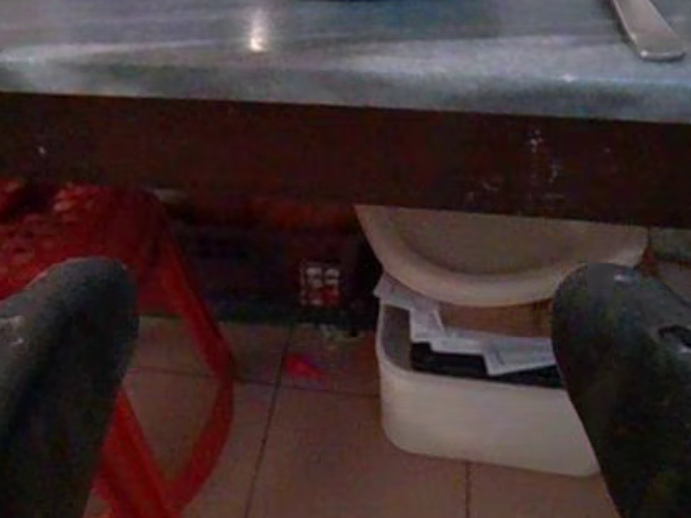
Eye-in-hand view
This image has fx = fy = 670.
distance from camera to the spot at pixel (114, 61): 25.7 centimetres
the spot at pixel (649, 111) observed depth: 24.2 centimetres
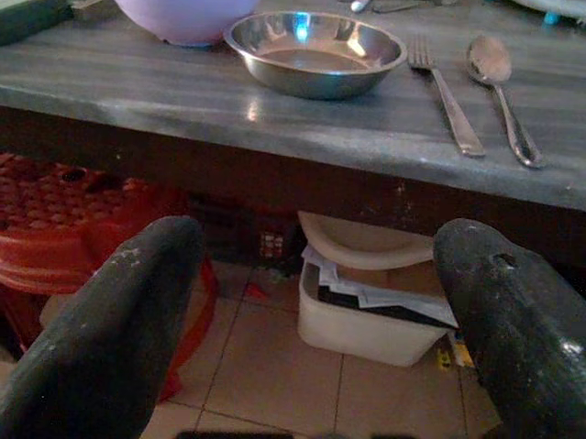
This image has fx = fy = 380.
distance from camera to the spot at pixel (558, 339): 5.8 centimetres
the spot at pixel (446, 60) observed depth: 36.4 centimetres
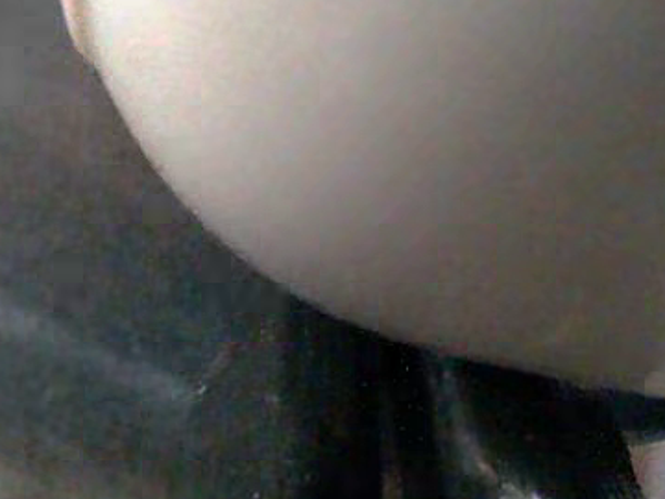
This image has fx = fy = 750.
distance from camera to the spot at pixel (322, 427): 5.9 centimetres
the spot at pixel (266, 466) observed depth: 5.7 centimetres
